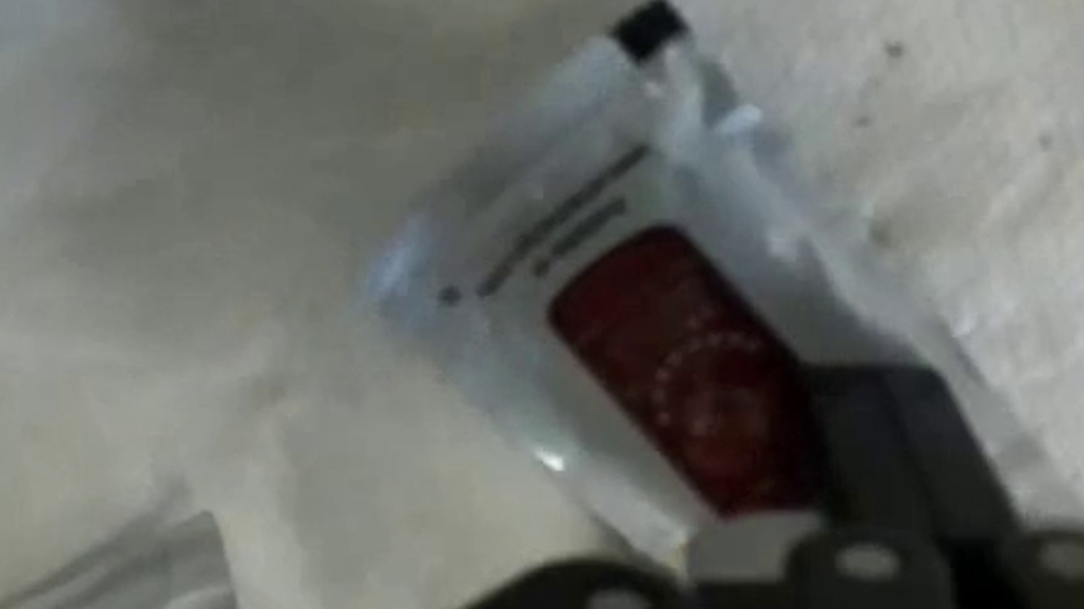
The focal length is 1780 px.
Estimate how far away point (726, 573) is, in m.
0.140
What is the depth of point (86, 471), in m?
0.191
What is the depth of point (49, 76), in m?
0.171
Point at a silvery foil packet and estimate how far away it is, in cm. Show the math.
Location: (626, 275)
Endpoints: (576, 493), (866, 242)
Span in the image = sqrt((866 - 576)^2 + (493 - 242)^2) = 384 px
Actual span ≈ 3.8 cm
Depth = focal length * actual span / span in the image = 1780 * 3.8 / 384 = 17.6 cm
